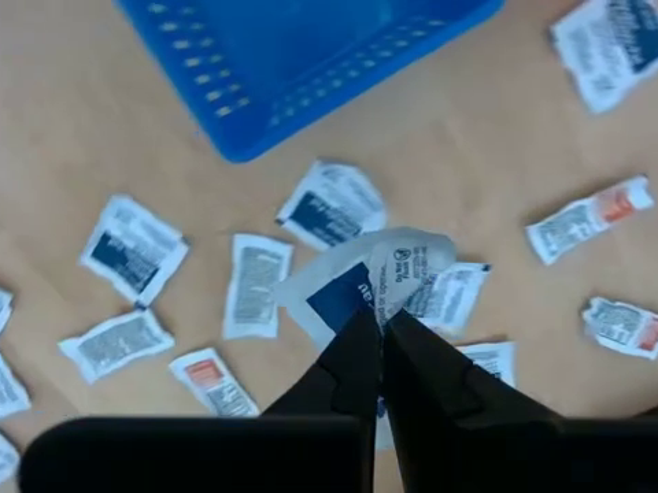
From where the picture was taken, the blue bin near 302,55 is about 20.2 cm away.
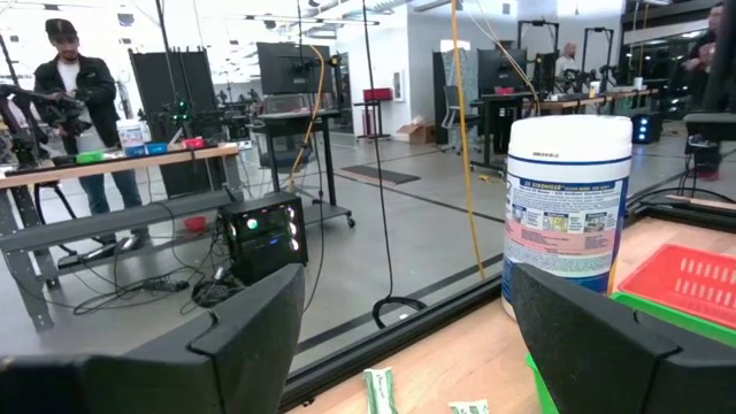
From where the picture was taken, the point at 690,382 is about 5.2 cm away.
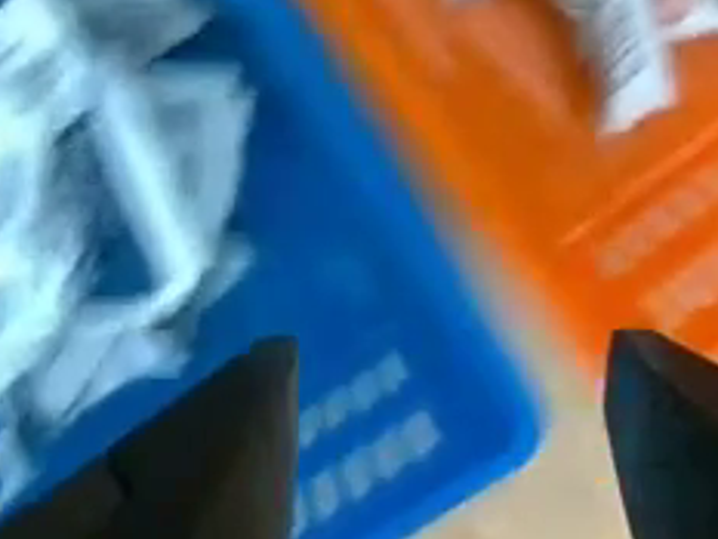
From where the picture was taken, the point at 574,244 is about 21.5 cm away.
